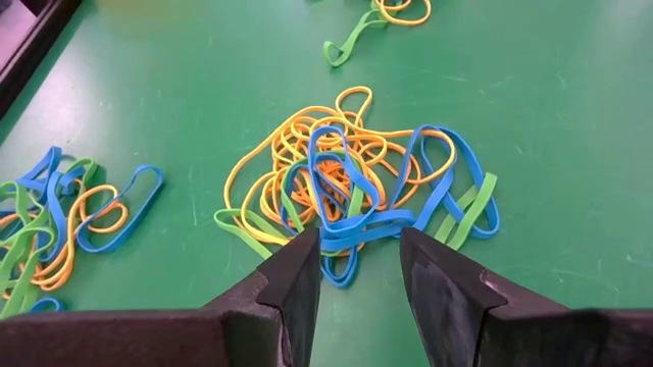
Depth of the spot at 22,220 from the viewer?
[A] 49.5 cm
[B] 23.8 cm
[B] 23.8 cm
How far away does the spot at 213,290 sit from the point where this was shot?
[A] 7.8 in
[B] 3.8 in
[A] 7.8 in
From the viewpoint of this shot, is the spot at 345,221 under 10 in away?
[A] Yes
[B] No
[A] Yes
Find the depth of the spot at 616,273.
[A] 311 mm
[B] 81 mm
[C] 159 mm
[C] 159 mm
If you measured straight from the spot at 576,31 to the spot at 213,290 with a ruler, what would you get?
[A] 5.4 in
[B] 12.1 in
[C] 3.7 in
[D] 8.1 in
[B] 12.1 in
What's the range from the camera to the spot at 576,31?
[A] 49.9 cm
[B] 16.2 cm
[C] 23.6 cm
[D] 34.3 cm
[C] 23.6 cm
